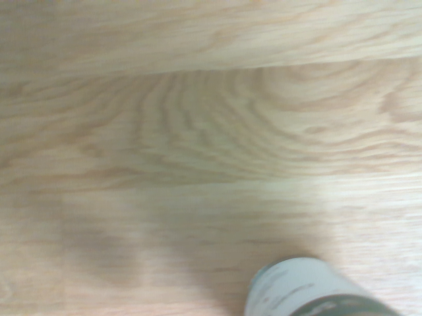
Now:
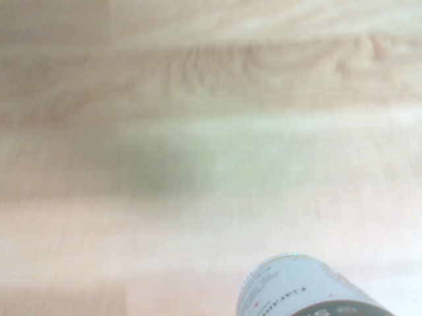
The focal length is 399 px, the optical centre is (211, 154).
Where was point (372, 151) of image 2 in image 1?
out of view
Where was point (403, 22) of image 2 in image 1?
out of view
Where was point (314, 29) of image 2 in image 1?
[352, 47]
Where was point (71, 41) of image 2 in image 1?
out of view
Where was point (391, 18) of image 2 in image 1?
out of view
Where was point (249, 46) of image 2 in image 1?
[259, 71]
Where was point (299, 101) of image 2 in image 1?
[330, 151]
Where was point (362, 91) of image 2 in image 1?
[421, 138]
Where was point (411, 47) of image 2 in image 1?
out of view
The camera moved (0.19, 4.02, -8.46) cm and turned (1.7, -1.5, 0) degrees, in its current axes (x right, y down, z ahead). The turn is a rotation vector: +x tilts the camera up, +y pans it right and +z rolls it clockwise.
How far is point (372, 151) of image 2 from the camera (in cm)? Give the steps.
In image 1: out of view, so can't triangulate
Estimated depth ≈ 26.9 cm
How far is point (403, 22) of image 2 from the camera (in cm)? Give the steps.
In image 1: out of view, so can't triangulate
Estimated depth ≈ 27.4 cm
